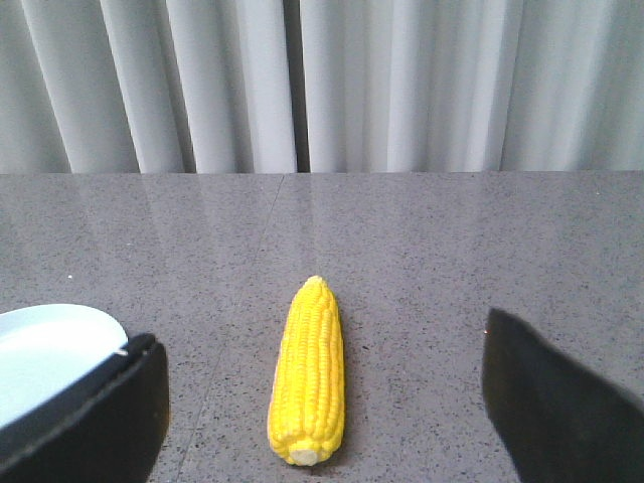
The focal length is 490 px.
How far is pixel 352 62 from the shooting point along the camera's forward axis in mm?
673

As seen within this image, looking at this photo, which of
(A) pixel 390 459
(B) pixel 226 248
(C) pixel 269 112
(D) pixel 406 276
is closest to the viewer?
(A) pixel 390 459

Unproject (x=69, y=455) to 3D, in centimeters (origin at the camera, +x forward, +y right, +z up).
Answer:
(7.5, -3.7, -3.4)

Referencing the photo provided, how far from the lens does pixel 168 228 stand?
61.2cm

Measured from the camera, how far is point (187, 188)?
708 mm

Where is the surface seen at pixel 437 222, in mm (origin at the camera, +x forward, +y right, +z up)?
(597, 143, 8)

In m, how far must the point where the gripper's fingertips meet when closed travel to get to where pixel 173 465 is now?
0.27

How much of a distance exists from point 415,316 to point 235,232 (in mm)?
249

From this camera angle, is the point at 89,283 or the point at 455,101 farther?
the point at 455,101

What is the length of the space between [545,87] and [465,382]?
1.511ft

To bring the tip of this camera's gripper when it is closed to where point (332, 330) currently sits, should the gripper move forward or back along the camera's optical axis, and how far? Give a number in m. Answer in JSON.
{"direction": "forward", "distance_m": 0.271}

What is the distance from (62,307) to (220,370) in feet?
0.55

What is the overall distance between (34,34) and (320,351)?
60.0 centimetres

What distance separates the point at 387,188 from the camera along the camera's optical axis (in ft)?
2.23

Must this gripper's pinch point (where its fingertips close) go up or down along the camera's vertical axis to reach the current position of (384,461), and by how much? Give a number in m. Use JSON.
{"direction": "down", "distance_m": 0.122}

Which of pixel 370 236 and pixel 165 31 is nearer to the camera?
pixel 370 236

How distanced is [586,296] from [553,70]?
1.103 ft

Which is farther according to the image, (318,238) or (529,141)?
(529,141)

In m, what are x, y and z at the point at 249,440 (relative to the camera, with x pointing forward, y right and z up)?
(0.351, -0.049, -0.148)

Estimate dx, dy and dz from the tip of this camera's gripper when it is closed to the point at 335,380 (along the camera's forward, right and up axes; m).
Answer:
(0.227, 0.009, -0.073)

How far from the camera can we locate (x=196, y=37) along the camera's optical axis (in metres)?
0.66

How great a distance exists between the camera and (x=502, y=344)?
0.11m

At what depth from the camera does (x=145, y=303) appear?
48.9 cm

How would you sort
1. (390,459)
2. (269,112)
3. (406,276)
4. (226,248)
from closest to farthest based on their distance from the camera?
(390,459) → (406,276) → (226,248) → (269,112)

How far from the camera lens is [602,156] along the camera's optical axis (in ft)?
2.34

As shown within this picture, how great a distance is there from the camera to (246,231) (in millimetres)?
599

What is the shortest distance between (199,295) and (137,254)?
11.9cm
